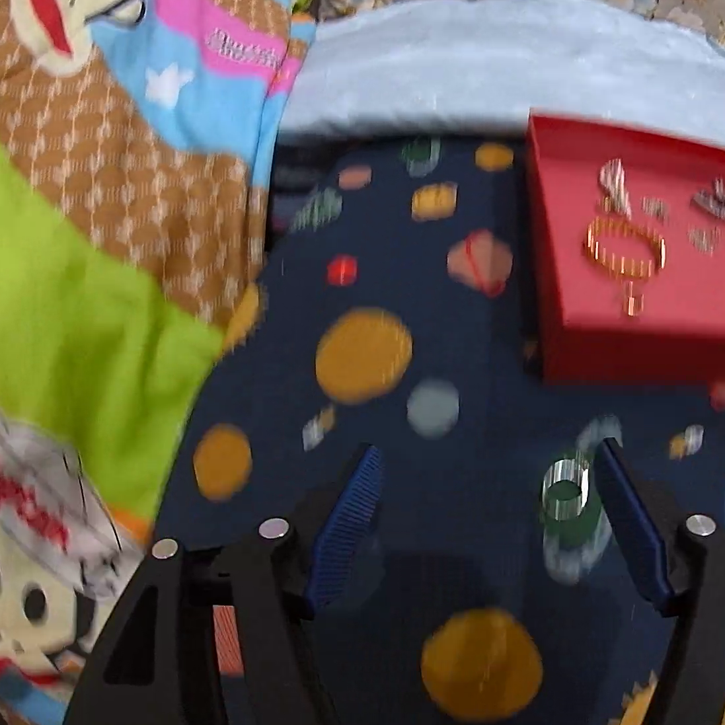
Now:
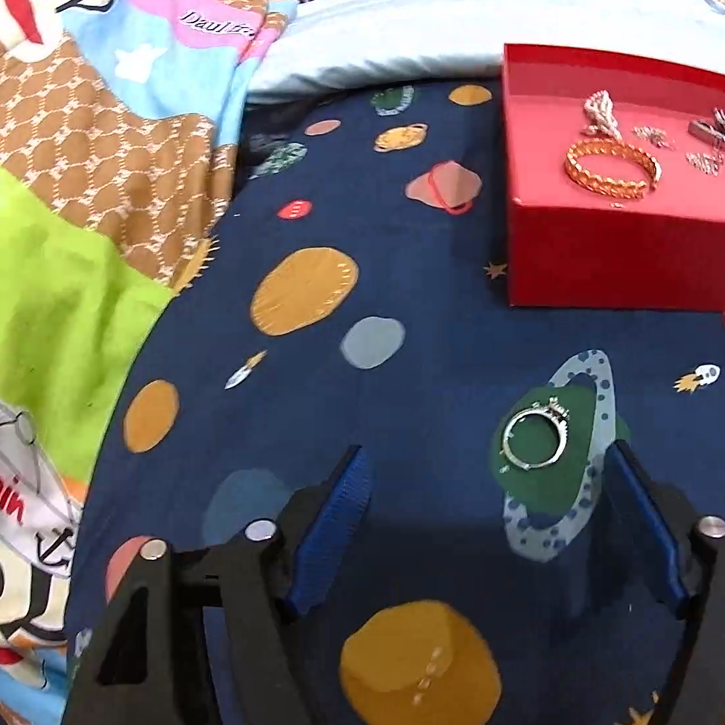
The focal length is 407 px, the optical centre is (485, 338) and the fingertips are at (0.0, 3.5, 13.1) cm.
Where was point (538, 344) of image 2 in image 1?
[567, 418]
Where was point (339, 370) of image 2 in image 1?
[405, 433]
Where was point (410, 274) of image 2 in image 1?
[458, 346]
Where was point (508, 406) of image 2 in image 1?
[544, 469]
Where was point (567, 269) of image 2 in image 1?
[594, 359]
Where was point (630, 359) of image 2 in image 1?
[636, 429]
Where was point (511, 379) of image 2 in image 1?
[547, 449]
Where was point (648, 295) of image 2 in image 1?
[652, 376]
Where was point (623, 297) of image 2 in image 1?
[633, 378]
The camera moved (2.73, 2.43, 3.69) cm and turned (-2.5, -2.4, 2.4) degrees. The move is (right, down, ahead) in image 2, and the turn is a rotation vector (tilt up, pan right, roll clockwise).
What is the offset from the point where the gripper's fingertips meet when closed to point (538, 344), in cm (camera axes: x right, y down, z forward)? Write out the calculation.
Same point in image 1: (567, 418)
Lens distortion: small
Corrected for the turn = (567, 418) rotated by (2.5, 2.4, -2.4) degrees = (587, 397)
Parallax in y = 397 - 344 = 53 px
Pixels from centre = 397 - 338 = 59 px
Depth = (focal length * move down - pixels from centre * move ahead) / parallax = (407 * 2.43 - 59 * 3.69) / 53 = (989.01 - 217.71) / 53 = 771.3 / 53 = 14.6 cm
Right of the camera = (x - centre x) * depth / focal length = (538 - 485) * 14.6 / 407 = 1.9 cm
Down from the camera = (y - centre y) * depth / focal length = (344 - 338) * 14.6 / 407 = 0.2 cm
Offset = (right, down, depth) - fingertips = (1.9, 0.2, 14.6) - (0.0, 3.5, 13.1) = (1.9, -3.3, 1.5) cm
Between the fingers? no
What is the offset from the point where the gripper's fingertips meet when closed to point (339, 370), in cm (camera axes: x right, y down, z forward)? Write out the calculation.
Same point in image 1: (405, 433)
Lens distortion: small
Corrected for the turn = (405, 433) rotated by (2.5, 2.4, -2.4) degrees = (427, 417)
Parallax in x = 427 - 339 = 88 px
Pixels from centre = 427 - 485 = -58 px
Depth = (focal length * move right - pixels from centre * move ahead) / parallax = (407 * 2.73 - (-58) * 3.69) / 88 = (1111.11 - (-214.02)) / 88 = 1325.13 / 88 = 15.1 cm
Right of the camera: about -5.7 cm
Down from the camera: about 1.2 cm
Offset = (right, down, depth) - fingertips = (-5.7, 1.2, 15.1) - (0.0, 3.5, 13.1) = (-5.7, -2.3, 2.0) cm
Between the fingers? no
